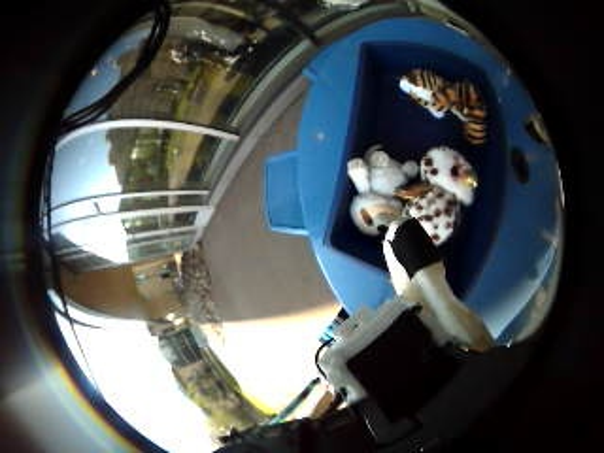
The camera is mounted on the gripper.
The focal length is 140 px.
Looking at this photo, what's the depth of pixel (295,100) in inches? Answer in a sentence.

Pixel (295,100) sits about 46.2 inches away.

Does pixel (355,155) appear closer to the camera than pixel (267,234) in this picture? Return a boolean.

True

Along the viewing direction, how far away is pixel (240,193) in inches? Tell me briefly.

Around 73.2 inches.

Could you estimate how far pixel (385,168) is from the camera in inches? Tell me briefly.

About 7.0 inches from the camera.

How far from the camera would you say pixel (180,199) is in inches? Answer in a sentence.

It's about 72.0 inches away.

